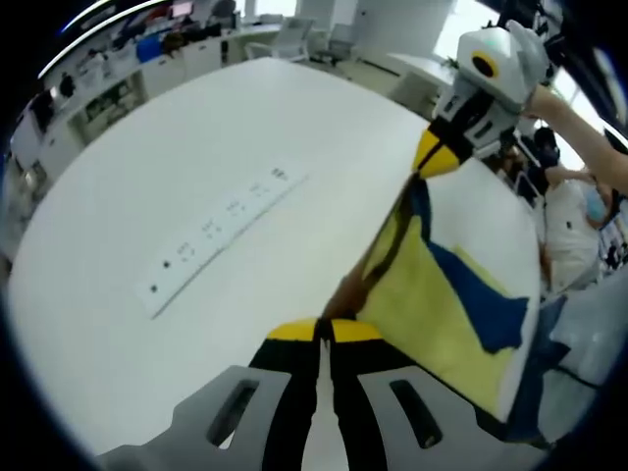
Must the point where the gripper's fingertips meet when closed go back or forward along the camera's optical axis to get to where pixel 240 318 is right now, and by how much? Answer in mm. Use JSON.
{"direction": "forward", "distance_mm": 64}

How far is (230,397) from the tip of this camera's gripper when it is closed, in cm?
8.5

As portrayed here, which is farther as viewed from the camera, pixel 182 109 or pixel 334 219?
pixel 182 109

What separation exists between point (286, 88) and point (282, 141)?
0.845 ft

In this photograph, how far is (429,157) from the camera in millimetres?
180

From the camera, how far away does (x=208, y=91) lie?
0.420 m

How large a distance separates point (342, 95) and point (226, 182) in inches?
16.31

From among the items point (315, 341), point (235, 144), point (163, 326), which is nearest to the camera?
point (315, 341)

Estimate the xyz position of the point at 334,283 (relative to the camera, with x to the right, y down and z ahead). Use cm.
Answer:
(1.4, 5.9, 22.5)

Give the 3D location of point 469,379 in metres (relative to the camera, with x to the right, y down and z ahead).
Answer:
(0.189, 0.190, 0.161)

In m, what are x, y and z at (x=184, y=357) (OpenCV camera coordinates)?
(-0.142, 0.133, 0.151)

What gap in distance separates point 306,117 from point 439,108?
0.291 m

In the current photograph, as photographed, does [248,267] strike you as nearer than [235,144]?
Yes

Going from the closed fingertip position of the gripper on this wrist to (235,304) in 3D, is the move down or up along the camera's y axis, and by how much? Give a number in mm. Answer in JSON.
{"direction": "down", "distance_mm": 27}

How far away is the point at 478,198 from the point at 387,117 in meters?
0.298

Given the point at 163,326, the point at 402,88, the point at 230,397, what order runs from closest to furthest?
1. the point at 230,397
2. the point at 163,326
3. the point at 402,88

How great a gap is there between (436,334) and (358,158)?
294mm

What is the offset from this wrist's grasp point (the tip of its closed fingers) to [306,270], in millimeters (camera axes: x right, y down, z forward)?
(-14, -6, 104)

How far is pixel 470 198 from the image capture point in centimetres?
35.7

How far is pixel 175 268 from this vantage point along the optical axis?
19.7 cm

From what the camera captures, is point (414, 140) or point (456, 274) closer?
point (456, 274)

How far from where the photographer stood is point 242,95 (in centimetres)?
41.4

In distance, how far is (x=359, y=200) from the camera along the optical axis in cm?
29.2

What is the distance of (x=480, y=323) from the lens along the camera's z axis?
20.5 centimetres

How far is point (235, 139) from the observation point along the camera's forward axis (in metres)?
0.321

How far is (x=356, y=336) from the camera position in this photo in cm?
8.5

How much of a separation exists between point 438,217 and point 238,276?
12.13 inches
